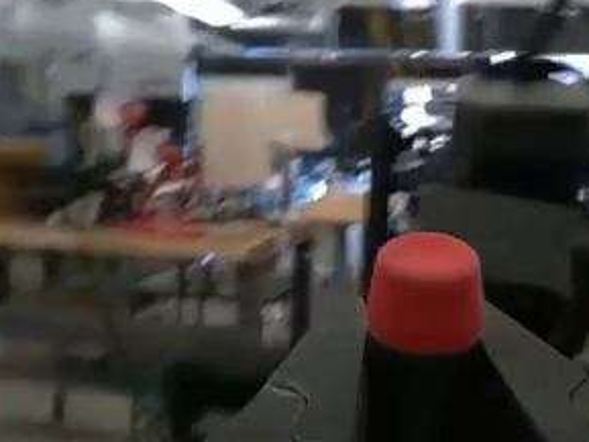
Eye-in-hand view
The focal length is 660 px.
When you look at this picture and think about how far things are from the camera, which would you say is nearer, the spot at pixel column 109, row 237 or the spot at pixel column 314, row 23?
=> spot at pixel column 109, row 237
Depth check: which is nearer the camera, the spot at pixel column 113, row 392 or the spot at pixel column 111, row 412?
=> spot at pixel column 113, row 392
Which one's nearer, the spot at pixel column 316, row 229 or the spot at pixel column 176, row 25?
=> spot at pixel column 316, row 229
How far does the spot at pixel column 406, row 17 lie from the point of view of this shot in m? Digits only.
=> 5.18
Estimate how far the spot at pixel column 111, row 412 lies from the spot at pixel column 314, row 23 in the physical scene. Measure in m. Digits only.
=> 3.47
